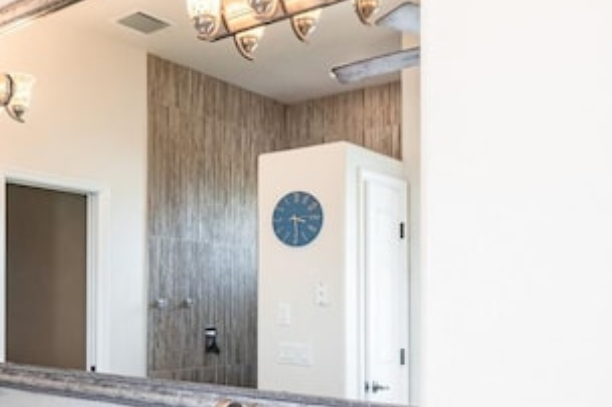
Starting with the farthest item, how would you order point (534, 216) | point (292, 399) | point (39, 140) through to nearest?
1. point (39, 140)
2. point (292, 399)
3. point (534, 216)

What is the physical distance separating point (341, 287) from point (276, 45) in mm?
739

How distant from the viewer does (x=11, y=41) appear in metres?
2.98

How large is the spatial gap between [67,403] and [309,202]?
47.7 inches

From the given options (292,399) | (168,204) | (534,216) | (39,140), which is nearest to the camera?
(534,216)

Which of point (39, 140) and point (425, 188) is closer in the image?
point (425, 188)

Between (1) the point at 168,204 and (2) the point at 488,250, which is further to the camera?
(1) the point at 168,204

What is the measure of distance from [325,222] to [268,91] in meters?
0.43

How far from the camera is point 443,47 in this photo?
31.6 inches

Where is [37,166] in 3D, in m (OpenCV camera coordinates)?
(-1.05, -0.15, 2.87)

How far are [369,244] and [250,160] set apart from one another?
485 mm

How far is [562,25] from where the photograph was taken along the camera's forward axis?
0.74 metres

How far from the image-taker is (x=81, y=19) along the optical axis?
8.97 feet

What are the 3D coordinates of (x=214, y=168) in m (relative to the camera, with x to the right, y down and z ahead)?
(-0.29, -0.11, 2.35)

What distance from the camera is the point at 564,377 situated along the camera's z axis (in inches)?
27.5

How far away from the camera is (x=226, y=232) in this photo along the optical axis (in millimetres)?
2272

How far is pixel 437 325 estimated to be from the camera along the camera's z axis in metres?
0.77

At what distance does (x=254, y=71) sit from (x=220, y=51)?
0.53ft

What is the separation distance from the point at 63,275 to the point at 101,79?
2.39 ft

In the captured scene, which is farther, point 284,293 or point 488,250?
point 284,293

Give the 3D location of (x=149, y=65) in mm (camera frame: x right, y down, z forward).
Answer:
(-529, -465, 2546)

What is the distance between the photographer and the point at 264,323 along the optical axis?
2.16m

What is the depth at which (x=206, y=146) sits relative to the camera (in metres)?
2.38
